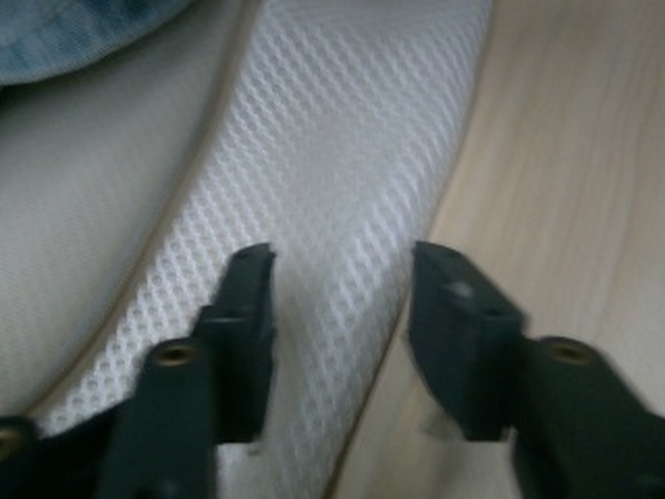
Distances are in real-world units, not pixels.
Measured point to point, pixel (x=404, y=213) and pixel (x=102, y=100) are 4.1in apart.
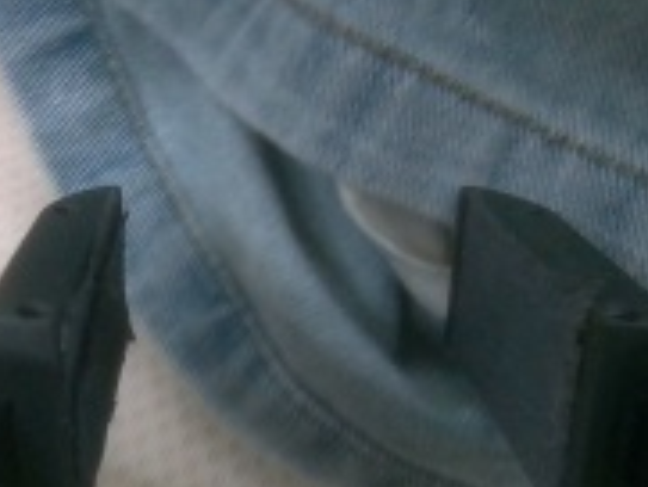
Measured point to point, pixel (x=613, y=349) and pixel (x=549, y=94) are 1.4in apart.
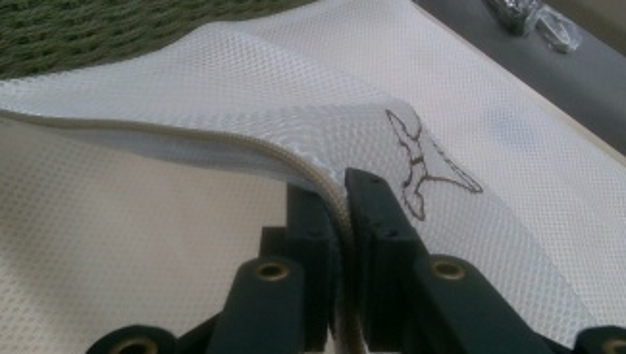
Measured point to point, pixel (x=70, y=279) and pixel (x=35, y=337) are 1.1in apart.
